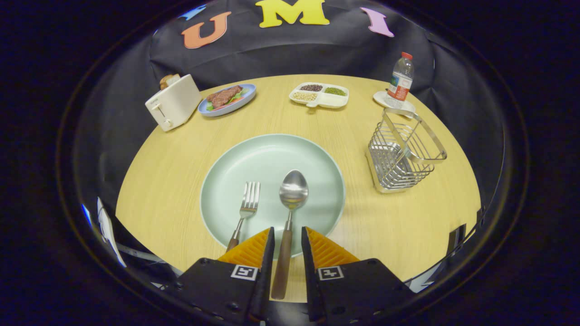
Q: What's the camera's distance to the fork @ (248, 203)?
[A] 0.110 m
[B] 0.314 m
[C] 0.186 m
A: C
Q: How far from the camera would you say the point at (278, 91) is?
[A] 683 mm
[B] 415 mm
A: B
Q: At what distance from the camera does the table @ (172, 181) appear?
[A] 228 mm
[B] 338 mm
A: A
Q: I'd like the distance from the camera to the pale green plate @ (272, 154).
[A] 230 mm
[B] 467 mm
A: A
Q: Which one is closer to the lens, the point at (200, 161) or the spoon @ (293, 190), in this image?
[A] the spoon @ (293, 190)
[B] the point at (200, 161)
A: A
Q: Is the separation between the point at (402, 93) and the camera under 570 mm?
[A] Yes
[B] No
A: A
